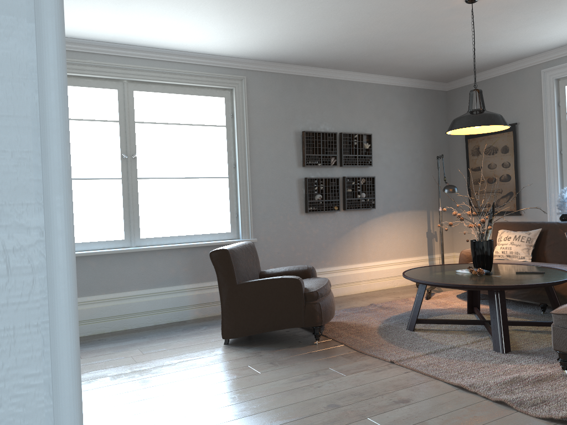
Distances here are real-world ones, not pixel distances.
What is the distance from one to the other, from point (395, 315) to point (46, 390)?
472cm

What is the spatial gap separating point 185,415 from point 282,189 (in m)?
3.31

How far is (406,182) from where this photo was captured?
656 centimetres

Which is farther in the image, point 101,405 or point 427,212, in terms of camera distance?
point 427,212

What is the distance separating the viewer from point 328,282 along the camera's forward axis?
4.26 metres

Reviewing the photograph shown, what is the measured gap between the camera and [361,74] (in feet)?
20.1

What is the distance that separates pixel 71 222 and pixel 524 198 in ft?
21.4

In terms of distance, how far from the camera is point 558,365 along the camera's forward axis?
3.14 metres

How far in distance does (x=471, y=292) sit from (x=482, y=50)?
2.71 metres

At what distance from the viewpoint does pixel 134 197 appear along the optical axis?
4851 mm

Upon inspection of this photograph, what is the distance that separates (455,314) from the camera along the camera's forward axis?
4.65 metres

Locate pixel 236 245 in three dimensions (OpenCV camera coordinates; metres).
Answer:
(-0.41, 0.31, 4.26)

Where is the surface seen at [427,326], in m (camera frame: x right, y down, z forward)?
(1.25, 1.02, 4.27)

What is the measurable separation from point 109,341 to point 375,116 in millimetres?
4112

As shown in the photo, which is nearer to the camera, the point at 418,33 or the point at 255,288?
the point at 255,288

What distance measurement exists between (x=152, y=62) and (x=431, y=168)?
3.94 metres

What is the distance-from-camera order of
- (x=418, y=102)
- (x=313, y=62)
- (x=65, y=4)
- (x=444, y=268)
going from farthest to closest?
(x=418, y=102)
(x=313, y=62)
(x=444, y=268)
(x=65, y=4)

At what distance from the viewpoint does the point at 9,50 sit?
20 centimetres

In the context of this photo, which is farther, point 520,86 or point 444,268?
point 520,86

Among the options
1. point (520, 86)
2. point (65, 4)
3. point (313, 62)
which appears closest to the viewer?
point (65, 4)

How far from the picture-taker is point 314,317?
3852 millimetres

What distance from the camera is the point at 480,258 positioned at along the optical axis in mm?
4000

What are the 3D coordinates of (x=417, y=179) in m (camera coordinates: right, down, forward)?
(1.81, -0.40, 6.65)
